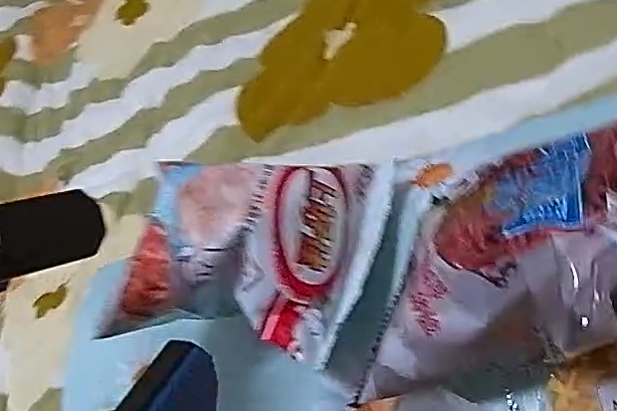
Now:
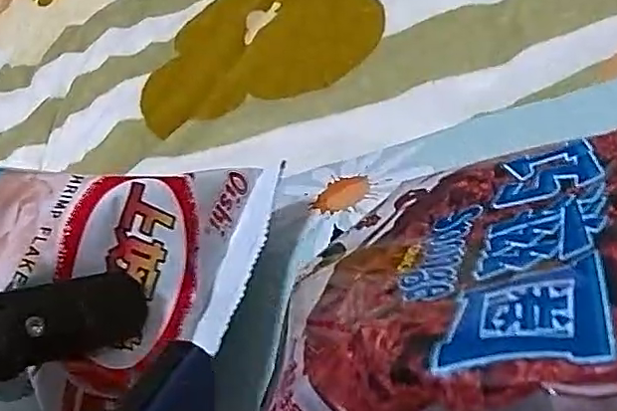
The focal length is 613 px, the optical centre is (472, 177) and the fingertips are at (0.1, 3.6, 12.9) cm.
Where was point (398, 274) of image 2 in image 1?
[482, 203]
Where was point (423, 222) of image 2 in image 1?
[494, 181]
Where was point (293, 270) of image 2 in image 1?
[407, 223]
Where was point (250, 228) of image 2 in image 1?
[377, 194]
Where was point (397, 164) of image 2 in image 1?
[470, 153]
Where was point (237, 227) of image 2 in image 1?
[369, 201]
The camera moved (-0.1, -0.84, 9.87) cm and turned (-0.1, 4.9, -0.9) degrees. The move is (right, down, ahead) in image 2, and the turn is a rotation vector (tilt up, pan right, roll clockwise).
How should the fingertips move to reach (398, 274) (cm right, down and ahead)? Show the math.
Same point in image 1: (482, 203)
Lens distortion: small
Without the rotation = (482, 203) rotated by (0.1, -4.9, 0.9) degrees = (429, 202)
Disparity in y = 202 − 274 = -72 px
Pixels from centre = 202 − 177 = 25 px
Depth = (focal length × move down − pixels from centre × move ahead) ÷ disparity = (613 × (-0.84) − 25 × 9.87) ÷ (-72) = (-514.92 − 246.75) ÷ (-72) = -761.67 ÷ (-72) = 10.6 cm
Right of the camera = (x − centre x) × depth ÷ focal length = (398 − 472) × 10.6 ÷ 613 = -1.3 cm
Down from the camera = (y − centre y) × depth ÷ focal length = (274 − 177) × 10.6 ÷ 613 = 1.7 cm
Offset = (right, down, depth) − fingertips = (-1.3, 1.7, 10.6) − (0.1, 3.6, 12.9) = (-1.4, -1.9, -2.3) cm
Would the fingertips close on that exact spot? no
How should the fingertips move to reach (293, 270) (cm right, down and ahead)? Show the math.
Same point in image 1: (407, 223)
Lens distortion: too large to triangulate
Estimated depth ≈ 18.0 cm
Right of the camera ≈ -5.5 cm
Down from the camera ≈ 2.8 cm
Offset = (right, down, depth) − fingertips = (-5.5, 2.8, 18.0) − (0.1, 3.6, 12.9) = (-5.6, -0.8, 5.1) cm
Would the fingertips close on that exact spot? no
